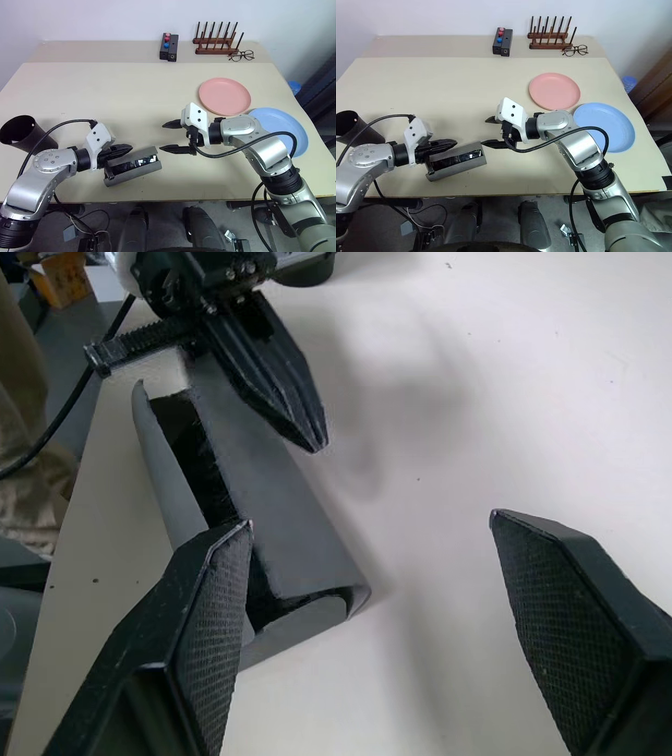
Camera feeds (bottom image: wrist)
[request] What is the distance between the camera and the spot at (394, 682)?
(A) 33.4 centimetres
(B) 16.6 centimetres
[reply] (B)
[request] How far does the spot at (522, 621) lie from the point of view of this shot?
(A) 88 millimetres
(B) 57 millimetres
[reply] (A)
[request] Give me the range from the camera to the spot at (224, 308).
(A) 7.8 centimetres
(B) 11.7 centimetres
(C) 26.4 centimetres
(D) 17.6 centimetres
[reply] (D)
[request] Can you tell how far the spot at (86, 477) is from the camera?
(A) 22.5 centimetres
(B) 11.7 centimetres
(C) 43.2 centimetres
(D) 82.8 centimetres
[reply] (A)
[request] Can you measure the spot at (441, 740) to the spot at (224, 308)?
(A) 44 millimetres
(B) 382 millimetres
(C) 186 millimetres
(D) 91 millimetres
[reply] (C)
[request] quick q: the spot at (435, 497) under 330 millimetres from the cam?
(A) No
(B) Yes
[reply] (B)
